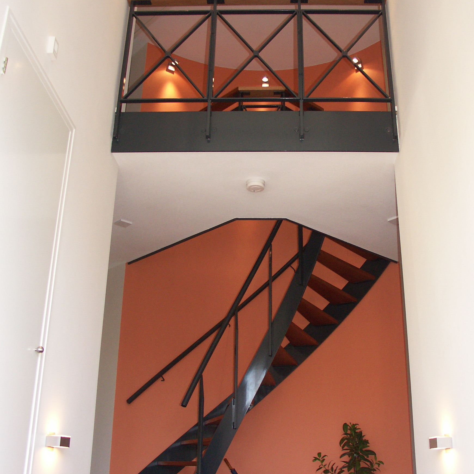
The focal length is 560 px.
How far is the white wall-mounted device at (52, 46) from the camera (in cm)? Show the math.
Edges: (54, 36), (51, 60)
True size ~ 11.6 cm
Apparent size = sqrt((54 - 51)**2 + (60 - 36)**2) = 24 px
Distance from the camera = focal length * true size / apparent size = 560 * 11.6 / 24 = 270.7 cm
